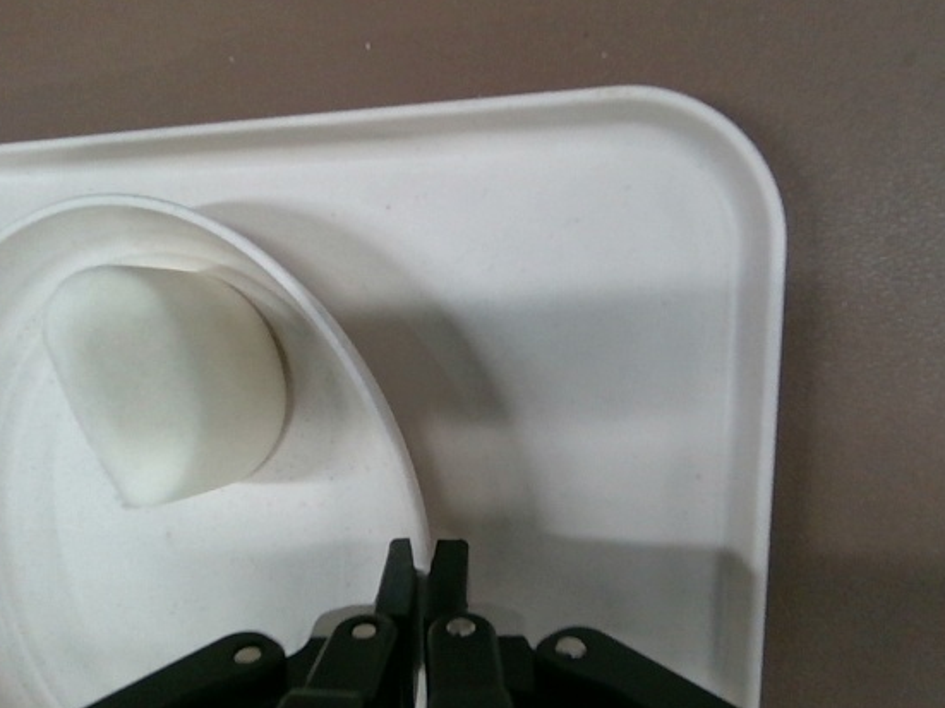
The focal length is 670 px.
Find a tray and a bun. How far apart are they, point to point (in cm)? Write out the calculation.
Tray: at (604, 318), depth ≈ 15.0 cm
Bun: at (170, 376), depth ≈ 15.0 cm
Gap across the image ≈ 9.9 cm
Depth gap = 15.0 - 15.0 = 0.0 cm
Total distance = sqrt(gap across the image^2 + depth gap^2) = sqrt(9.9^2 + 0.0^2) = 9.9 cm
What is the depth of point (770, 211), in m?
0.135
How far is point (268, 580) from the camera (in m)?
0.189
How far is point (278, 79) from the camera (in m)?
0.190
